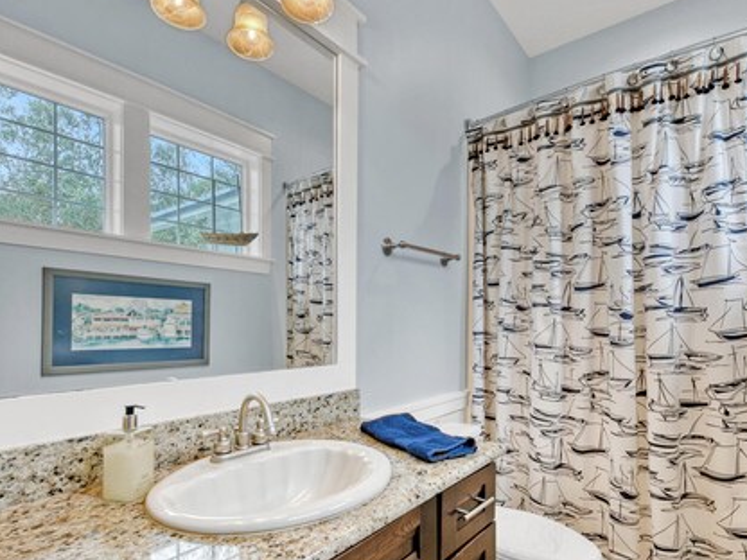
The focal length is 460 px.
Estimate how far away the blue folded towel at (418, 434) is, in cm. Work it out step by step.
Endpoints: (370, 420), (466, 456)
True size ≈ 26.6 cm
Apparent size = √((466 − 370)² + (456 − 420)²) = 103 px
Distance from the camera = focal length × true size / apparent size = 460 × 26.6 / 103 = 118.8 cm
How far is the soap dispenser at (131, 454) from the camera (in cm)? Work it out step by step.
Endpoints: (128, 404), (128, 504)
True size ≈ 17.8 cm
Apparent size = 504 − 404 = 100 px
Distance from the camera = focal length × true size / apparent size = 460 × 17.8 / 100 = 81.9 cm
